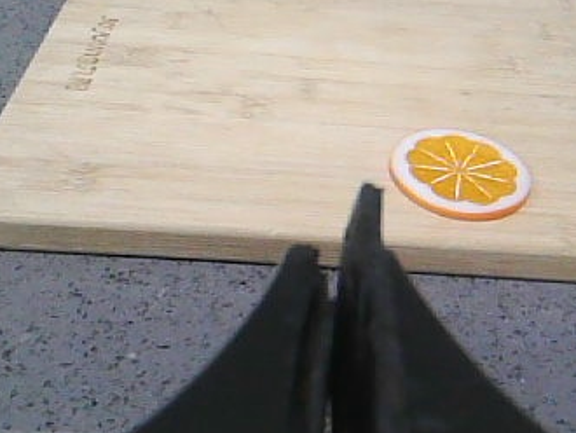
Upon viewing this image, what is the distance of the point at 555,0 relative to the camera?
0.486 meters

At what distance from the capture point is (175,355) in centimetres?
29.8

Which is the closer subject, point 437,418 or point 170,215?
point 437,418

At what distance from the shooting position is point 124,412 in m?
0.281

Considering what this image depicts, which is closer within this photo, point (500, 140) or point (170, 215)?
point (170, 215)

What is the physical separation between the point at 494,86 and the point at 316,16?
0.106m

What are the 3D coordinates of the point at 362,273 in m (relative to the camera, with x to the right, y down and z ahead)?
(0.010, 0.007, 0.114)

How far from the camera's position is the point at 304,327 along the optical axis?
0.337ft

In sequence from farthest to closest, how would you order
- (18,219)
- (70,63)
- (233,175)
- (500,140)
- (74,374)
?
(70,63), (500,140), (233,175), (18,219), (74,374)

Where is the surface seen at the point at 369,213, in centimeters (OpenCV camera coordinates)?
(1.2, 0.0, 13.1)

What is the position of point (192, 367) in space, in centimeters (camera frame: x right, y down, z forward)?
(-3.1, 4.9, 29.4)

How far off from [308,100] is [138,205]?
101 mm

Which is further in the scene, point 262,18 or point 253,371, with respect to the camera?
point 262,18

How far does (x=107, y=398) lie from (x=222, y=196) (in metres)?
0.089

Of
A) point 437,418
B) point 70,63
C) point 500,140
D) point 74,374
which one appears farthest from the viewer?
point 70,63

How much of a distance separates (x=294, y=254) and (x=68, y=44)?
0.324 m

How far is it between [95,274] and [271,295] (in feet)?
0.743

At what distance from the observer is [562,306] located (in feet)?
1.059

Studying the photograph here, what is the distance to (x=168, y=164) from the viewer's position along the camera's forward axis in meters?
0.350

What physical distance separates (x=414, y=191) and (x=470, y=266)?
0.036 m

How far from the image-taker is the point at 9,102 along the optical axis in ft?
1.238

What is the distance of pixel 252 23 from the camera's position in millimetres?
444

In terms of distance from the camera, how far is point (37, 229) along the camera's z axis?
325mm
